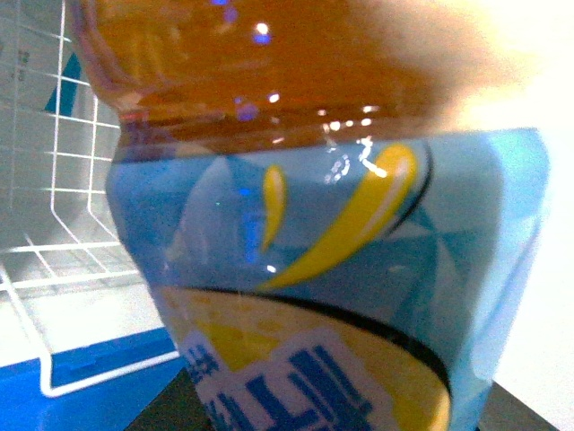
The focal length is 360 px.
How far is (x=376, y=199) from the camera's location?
0.146 metres

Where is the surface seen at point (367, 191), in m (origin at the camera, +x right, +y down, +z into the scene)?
(0.033, -0.011, 0.146)

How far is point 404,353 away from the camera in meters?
0.102

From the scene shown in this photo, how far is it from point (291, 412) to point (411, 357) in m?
0.037

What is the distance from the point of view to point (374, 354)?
0.099 meters

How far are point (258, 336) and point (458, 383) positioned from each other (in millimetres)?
56

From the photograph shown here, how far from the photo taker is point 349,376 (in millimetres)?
94

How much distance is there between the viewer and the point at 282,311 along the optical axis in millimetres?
109

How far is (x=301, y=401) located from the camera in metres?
0.090

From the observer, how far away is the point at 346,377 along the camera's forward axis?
9.4cm

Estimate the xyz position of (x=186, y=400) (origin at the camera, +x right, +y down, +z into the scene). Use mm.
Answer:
(-22, 39, 77)

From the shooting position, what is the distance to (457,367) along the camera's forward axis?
10.5cm

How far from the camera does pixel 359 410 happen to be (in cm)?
9.1

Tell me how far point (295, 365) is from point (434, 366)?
1.59 inches

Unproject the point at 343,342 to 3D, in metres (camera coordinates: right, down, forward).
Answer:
(0.016, 0.035, 0.101)
